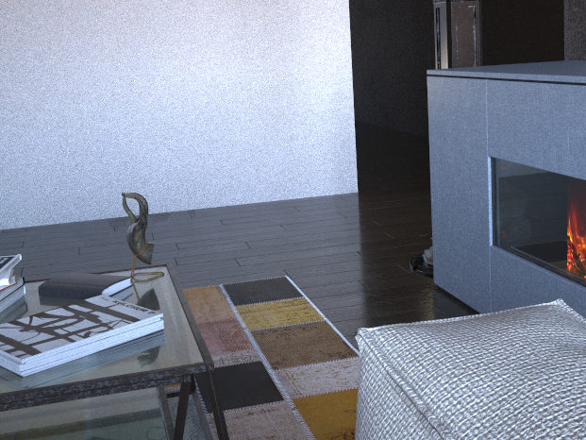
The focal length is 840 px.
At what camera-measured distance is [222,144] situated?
510cm

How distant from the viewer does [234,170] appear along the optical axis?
515 cm

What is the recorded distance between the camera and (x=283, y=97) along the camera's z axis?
202 inches

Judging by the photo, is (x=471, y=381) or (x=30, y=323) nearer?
(x=471, y=381)

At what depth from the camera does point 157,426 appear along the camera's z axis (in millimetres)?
1772

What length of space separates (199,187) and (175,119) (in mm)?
439

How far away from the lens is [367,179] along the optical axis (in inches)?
229

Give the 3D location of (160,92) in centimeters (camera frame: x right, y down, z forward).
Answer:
(-78, -76, 496)

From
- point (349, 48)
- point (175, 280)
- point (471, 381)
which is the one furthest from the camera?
point (349, 48)

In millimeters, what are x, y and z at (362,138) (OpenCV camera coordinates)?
(695, -812, 8267)

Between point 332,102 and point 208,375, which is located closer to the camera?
point 208,375

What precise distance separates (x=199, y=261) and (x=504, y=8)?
3607 millimetres

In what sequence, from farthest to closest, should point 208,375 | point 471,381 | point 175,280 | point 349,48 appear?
point 349,48 → point 175,280 → point 208,375 → point 471,381

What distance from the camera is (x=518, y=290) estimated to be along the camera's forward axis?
259 centimetres

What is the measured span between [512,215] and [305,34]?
2802 millimetres

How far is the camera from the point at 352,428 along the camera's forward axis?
211cm

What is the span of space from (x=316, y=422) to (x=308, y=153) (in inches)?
127

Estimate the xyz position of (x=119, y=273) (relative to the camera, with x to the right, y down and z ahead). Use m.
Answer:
(-0.45, 0.14, 2.18)

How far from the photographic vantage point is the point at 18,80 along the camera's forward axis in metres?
4.76

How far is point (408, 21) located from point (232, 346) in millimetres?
6060

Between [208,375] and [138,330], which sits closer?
[208,375]

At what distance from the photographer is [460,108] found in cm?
284

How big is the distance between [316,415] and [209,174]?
3079 mm
